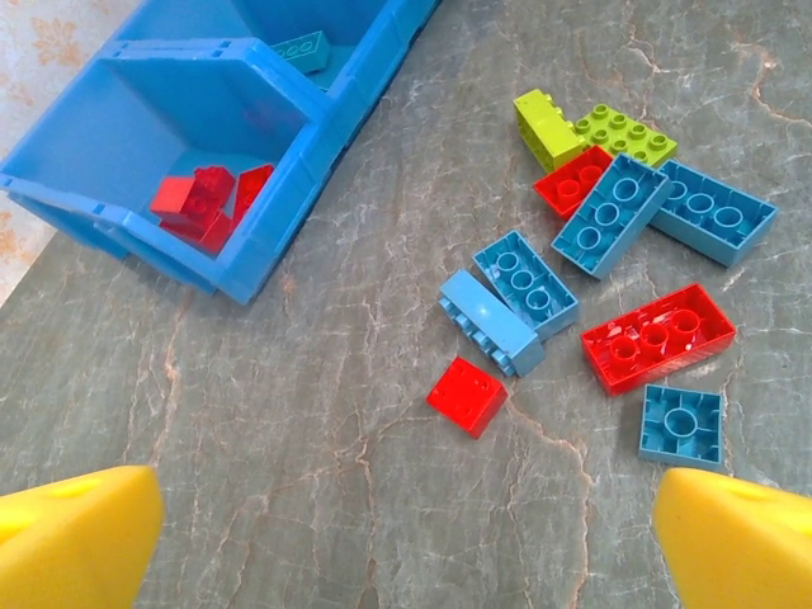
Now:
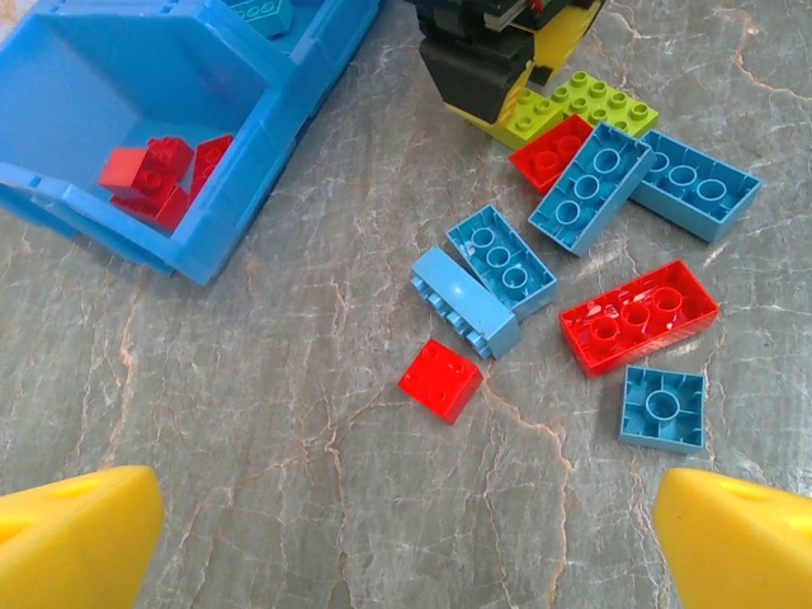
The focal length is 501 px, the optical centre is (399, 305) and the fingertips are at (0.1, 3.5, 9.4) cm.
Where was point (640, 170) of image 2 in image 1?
[658, 198]
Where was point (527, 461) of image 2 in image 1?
[549, 475]
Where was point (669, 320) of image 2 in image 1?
[688, 341]
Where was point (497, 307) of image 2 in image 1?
[521, 327]
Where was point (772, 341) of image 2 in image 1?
[790, 363]
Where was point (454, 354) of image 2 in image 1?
[480, 371]
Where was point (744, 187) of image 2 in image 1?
[760, 214]
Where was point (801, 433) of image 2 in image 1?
out of view
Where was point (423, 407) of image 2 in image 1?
[450, 421]
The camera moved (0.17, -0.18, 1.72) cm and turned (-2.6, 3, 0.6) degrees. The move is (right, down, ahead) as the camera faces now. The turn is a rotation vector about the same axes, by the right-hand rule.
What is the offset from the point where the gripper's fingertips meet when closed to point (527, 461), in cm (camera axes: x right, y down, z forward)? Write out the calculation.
Same point in image 1: (549, 475)
Lens distortion: small, but there's too little parallax to triangulate reliably
Depth by eye ≈ 24.5 cm
Right of the camera = (x − centre x) × depth ÷ focal length = (527 − 399) × 24.5 ÷ 501 = 6.3 cm
Down from the camera = (y − centre y) × depth ÷ focal length = (461 − 305) × 24.5 ÷ 501 = 7.6 cm
Offset = (right, down, depth) − fingertips = (6.3, 7.6, 24.5) − (0.1, 3.5, 9.4) = (6.2, 4.1, 15.1) cm
Between the fingers? no
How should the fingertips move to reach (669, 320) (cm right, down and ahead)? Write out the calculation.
Same point in image 1: (688, 341)
Lens distortion: small
With the camera's turn undone = (688, 341) rotated by (2.6, -3, -0.6) degrees = (654, 315)
Disparity in x = 654 − 669 = -15 px
Pixels from centre = 654 − 399 = 255 px
Depth = (focal length × move right − pixels from centre × move ahead) ÷ disparity = (501 × 0.17 − 255 × 1.72) ÷ (-15) = (85.17 − 438.6) ÷ (-15) = -353.43 ÷ (-15) = 23.6 cm
Right of the camera = (x − centre x) × depth ÷ focal length = (669 − 399) × 23.6 ÷ 501 = 12.7 cm
Down from the camera = (y − centre y) × depth ÷ focal length = (320 − 305) × 23.6 ÷ 501 = 0.7 cm
Offset = (right, down, depth) − fingertips = (12.7, 0.7, 23.6) − (0.1, 3.5, 9.4) = (12.6, -2.8, 14.2) cm
Between the fingers? no
